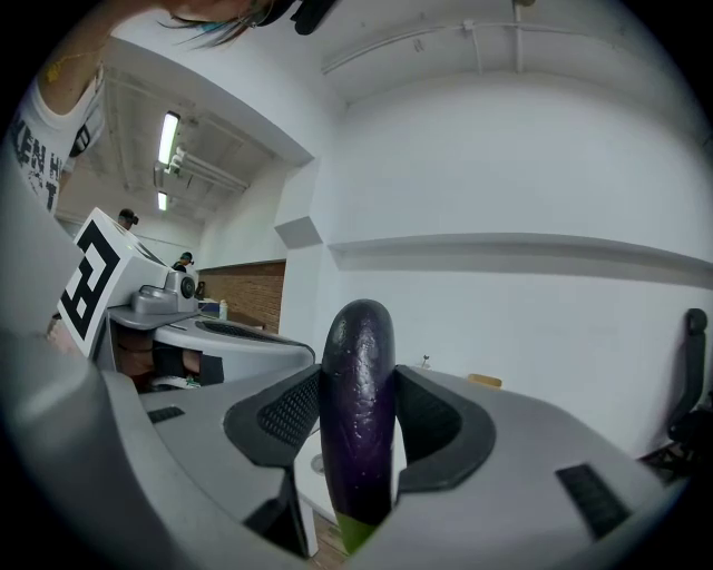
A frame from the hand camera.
The surface at (x=291, y=205) vs the surface at (x=377, y=416): how much deeper into the scene is the first?
a: 198.6cm b: 59.7cm c: 362.4cm d: 108.9cm
d
Where along the depth axis is the eggplant at (x=358, y=412), counting from the camera?
a: 4.4cm b: 8.3cm c: 1.3cm d: 2.4cm
b
Relative to the camera, is the surface at (x=265, y=318) nearer than the surface at (x=409, y=163)?
a: Yes b: No
b
If I'm looking through this camera, how far away is the surface at (x=231, y=363)?
a: 3.9cm b: 7.4cm
b
Find the depth of the surface at (x=273, y=257).
a: 162.6cm b: 292.9cm c: 527.5cm d: 950.3cm
a
Checking: how far is the surface at (x=354, y=231) from my camera right now?
a: 68.3cm b: 44.2cm c: 105.4cm
c
How far are the surface at (x=377, y=416) and the eggplant at (x=358, y=412) from each other (centimetres)?
1.2cm
